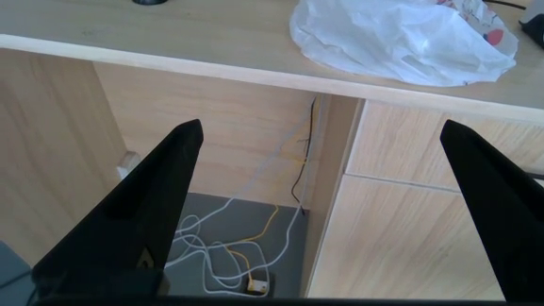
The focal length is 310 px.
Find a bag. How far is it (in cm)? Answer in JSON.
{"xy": [396, 23], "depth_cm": 27.1}
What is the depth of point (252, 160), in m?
1.141
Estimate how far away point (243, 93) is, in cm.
94.0
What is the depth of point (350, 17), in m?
0.293
